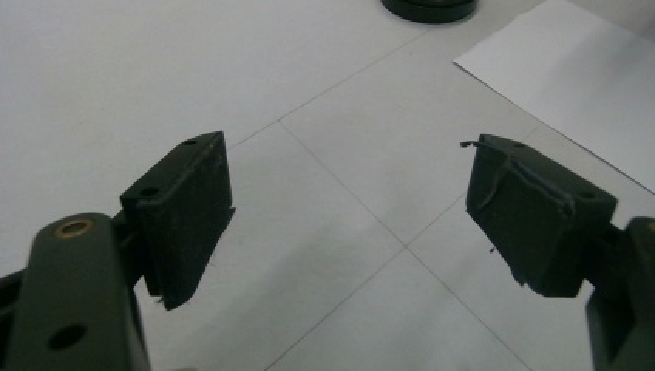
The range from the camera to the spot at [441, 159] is 16.2 cm.
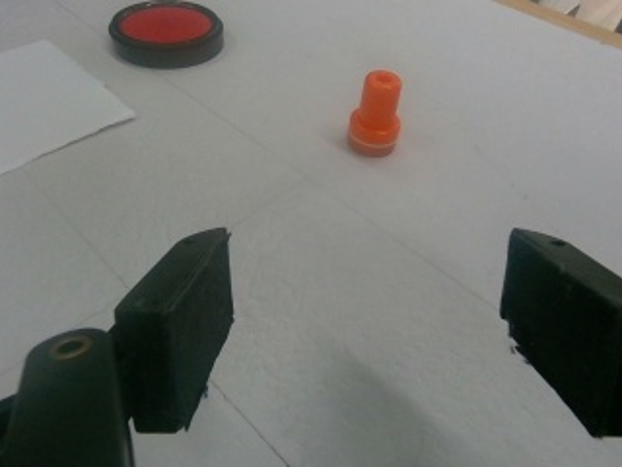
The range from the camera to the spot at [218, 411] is 13.1 cm.
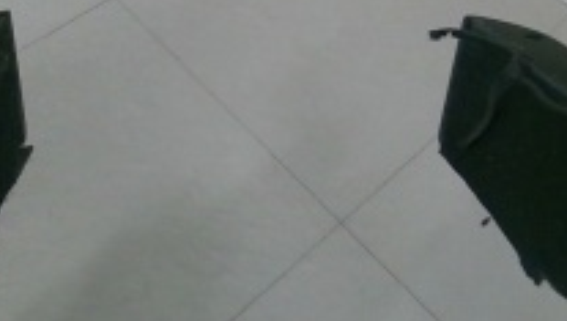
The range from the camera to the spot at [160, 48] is 16.2 cm.
